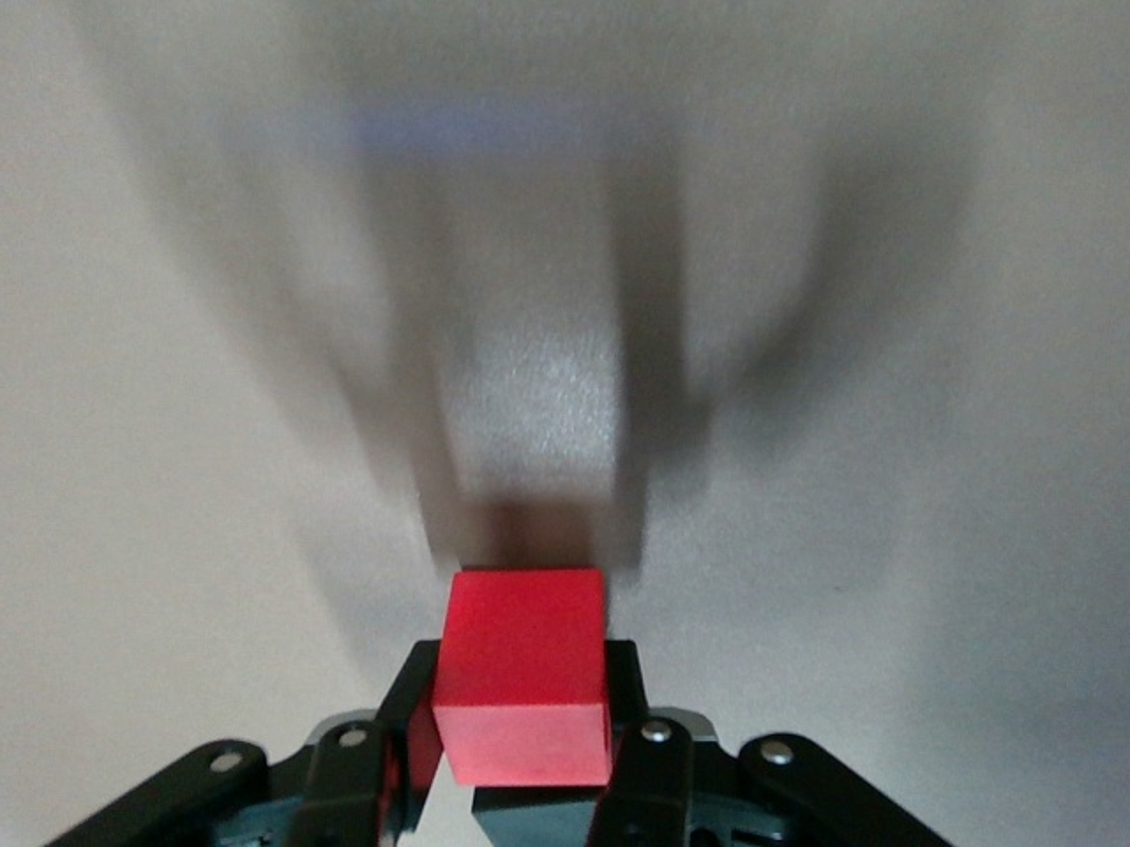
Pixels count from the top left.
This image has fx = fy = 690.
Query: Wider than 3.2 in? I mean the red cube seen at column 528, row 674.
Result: No
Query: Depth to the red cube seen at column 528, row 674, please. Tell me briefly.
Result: The red cube seen at column 528, row 674 lies at roughly 141 mm from the camera.
